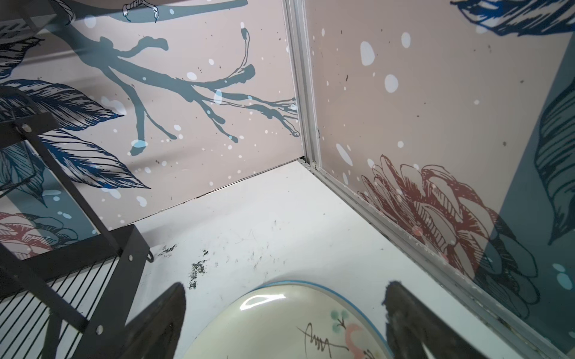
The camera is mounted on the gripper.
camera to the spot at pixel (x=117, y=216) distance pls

484 mm

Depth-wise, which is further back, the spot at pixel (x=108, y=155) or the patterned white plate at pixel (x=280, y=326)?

The spot at pixel (x=108, y=155)

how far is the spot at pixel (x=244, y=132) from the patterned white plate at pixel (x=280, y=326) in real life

420 mm

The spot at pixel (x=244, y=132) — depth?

530 mm

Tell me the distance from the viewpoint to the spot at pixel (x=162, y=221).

446 mm

